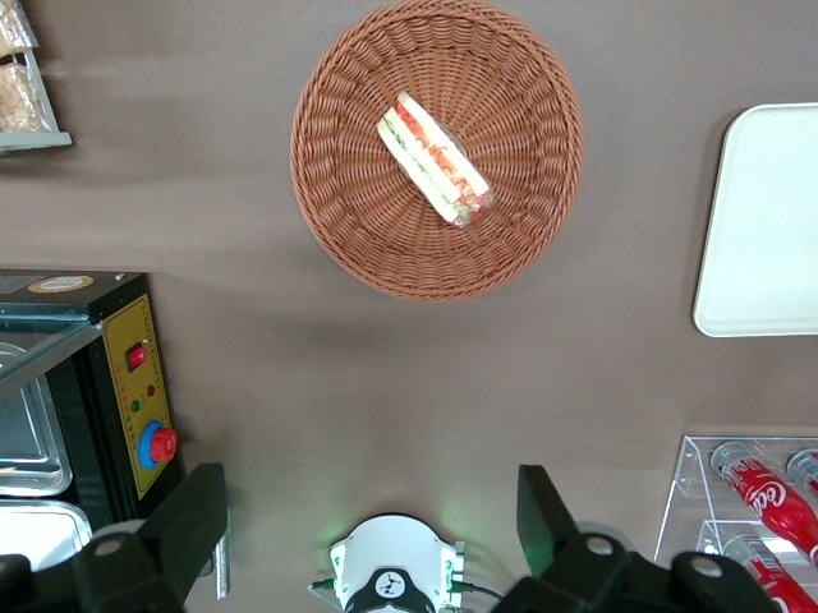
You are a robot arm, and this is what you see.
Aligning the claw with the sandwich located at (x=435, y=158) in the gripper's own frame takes 1 in right and 6 in up.
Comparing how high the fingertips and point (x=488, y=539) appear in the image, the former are higher.
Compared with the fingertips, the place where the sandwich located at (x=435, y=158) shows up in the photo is higher.
